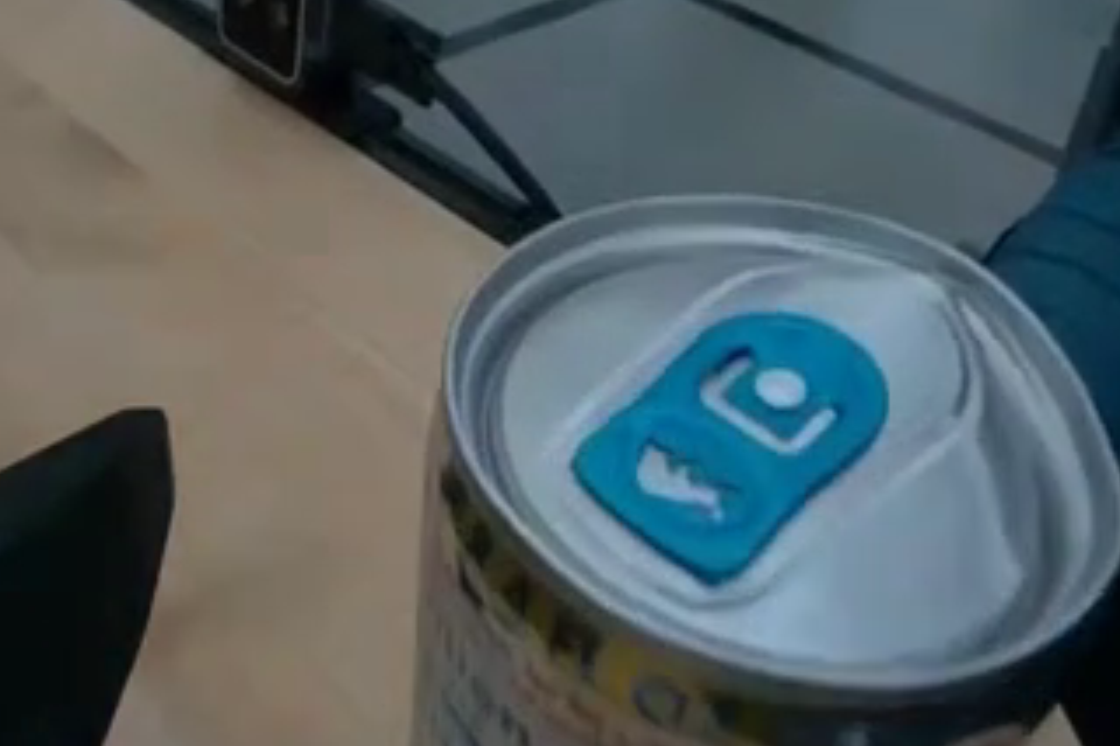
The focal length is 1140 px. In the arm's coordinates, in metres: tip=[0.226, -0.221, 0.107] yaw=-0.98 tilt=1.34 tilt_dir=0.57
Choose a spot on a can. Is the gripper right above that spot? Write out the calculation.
Can: pixel (771, 551)
Going straight down, the gripper lands at: (609, 478)
Offset right in the picture ≈ 0.007 m
Offset up in the picture ≈ -0.027 m
Picture right, in the arm's axes = (cos(yaw), sin(yaw)) = (cos(-0.98), sin(-0.98)) = (0.557, -0.830)
Picture up, in the arm's axes = (-sin(yaw), cos(yaw)) = (0.830, 0.557)
Move = offset right × picture right + offset up × picture up = 0.007 × (0.557, -0.830) + (-0.027) × (0.830, 0.557) = (-0.019, -0.021) m
Goal = tip + move = (0.226, -0.221) + (-0.019, -0.021) = (0.207, -0.242) m
Distance to move = √((-0.019)² + (-0.021)²) = 0.028 m
Lined up (within 0.02 m)? 0.028 ≥ 0.02, so no
